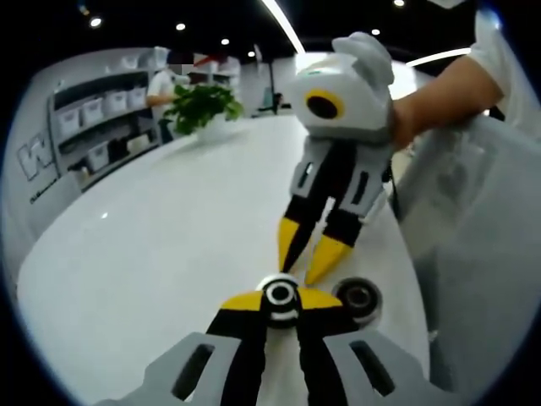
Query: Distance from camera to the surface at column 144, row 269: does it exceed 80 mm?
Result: yep
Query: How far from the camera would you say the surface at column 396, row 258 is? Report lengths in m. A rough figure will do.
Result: about 0.16 m
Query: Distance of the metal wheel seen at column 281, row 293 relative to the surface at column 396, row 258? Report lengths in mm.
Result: about 129 mm
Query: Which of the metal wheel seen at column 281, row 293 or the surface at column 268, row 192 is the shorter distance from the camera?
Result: the metal wheel seen at column 281, row 293
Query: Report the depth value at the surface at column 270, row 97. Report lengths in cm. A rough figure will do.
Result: about 174 cm
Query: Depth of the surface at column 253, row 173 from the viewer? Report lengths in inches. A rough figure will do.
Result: about 15 in
